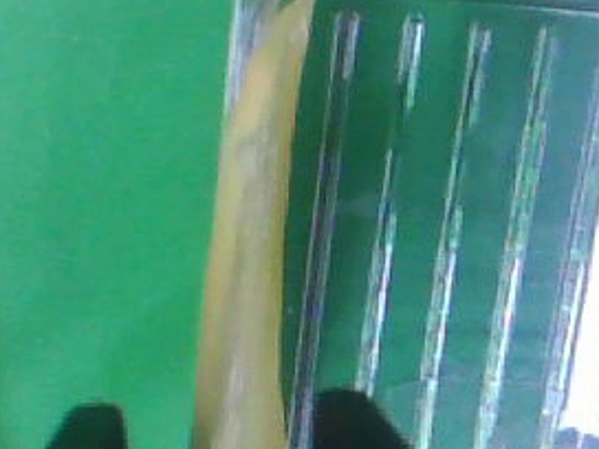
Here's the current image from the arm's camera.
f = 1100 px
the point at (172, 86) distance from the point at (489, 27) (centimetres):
5.4
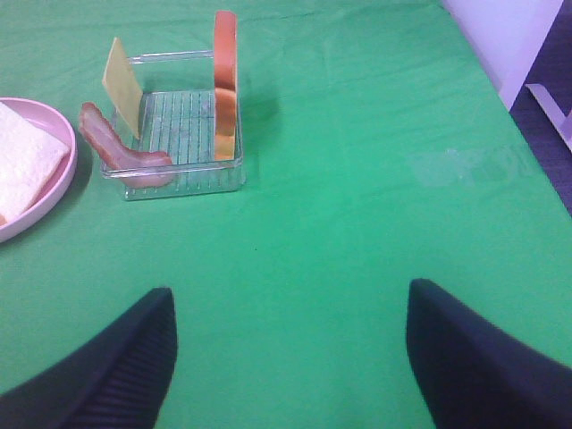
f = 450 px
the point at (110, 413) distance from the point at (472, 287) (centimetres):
36.6
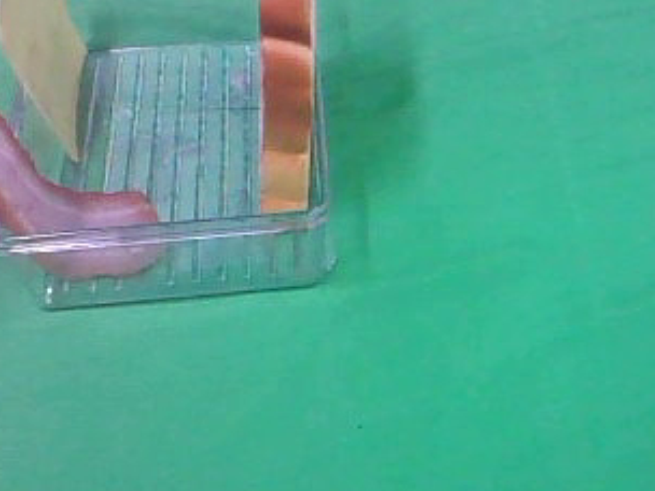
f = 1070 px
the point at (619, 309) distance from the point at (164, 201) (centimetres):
21.0
